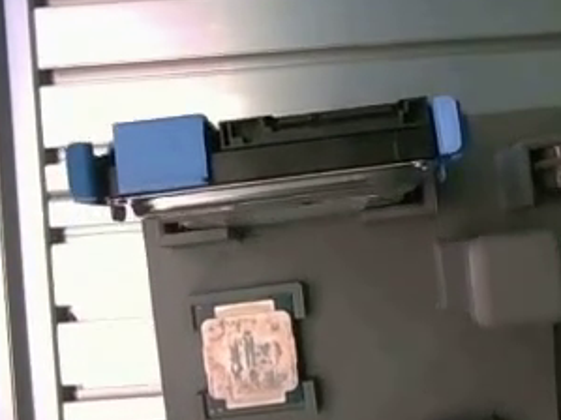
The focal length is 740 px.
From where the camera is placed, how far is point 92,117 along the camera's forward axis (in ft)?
1.263

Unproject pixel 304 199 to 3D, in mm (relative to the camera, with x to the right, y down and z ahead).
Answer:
(9, -3, 249)

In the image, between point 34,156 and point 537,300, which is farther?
point 34,156

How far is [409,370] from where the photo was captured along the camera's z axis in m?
0.354

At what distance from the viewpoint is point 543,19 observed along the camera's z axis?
367 millimetres

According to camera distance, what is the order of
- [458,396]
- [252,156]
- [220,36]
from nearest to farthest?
[252,156] < [458,396] < [220,36]

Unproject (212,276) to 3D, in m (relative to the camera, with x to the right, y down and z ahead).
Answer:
(-0.032, 0.033, 0.366)

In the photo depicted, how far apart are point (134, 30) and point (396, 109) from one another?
0.209 metres

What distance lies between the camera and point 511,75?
366mm

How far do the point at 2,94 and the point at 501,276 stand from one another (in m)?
0.281

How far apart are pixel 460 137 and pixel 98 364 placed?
0.246 m

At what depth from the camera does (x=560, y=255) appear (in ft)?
0.719

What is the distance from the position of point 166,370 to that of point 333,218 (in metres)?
0.111

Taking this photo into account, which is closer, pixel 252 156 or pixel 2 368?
pixel 252 156

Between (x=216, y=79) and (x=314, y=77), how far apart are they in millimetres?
49

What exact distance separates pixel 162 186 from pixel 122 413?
0.200m

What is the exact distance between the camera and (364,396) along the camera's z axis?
1.164ft

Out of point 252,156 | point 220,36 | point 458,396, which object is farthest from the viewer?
point 220,36

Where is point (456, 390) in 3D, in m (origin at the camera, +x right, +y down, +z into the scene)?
(0.086, 0.089, 0.351)

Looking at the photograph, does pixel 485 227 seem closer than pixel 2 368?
Yes

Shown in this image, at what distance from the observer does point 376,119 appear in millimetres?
216

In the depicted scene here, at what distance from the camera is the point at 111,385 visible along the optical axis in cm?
37.8

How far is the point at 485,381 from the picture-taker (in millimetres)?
350
